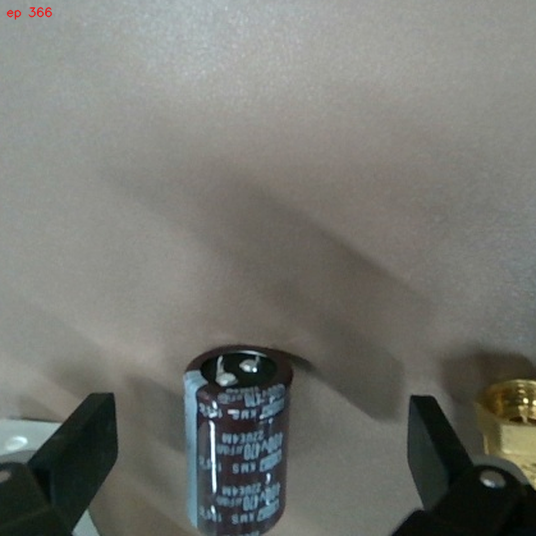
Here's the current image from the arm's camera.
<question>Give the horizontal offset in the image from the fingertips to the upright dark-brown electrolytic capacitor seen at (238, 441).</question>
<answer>0.4 centimeters left, approximately.</answer>
